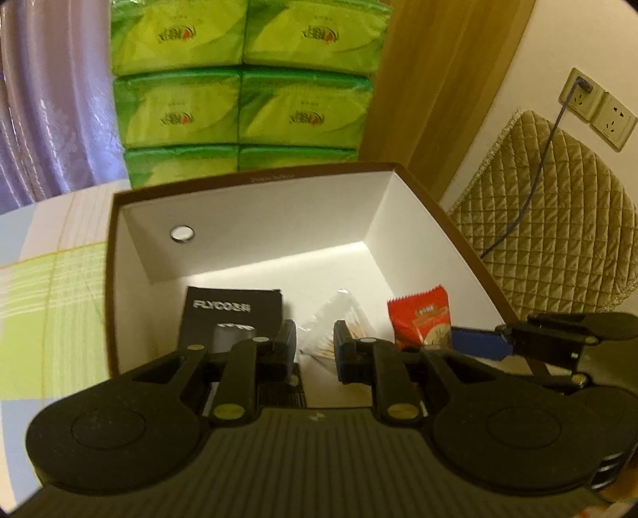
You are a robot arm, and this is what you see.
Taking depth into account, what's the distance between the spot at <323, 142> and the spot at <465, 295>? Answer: about 0.208 metres
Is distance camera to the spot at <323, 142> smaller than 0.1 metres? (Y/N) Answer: N
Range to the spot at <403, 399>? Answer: about 0.065 metres
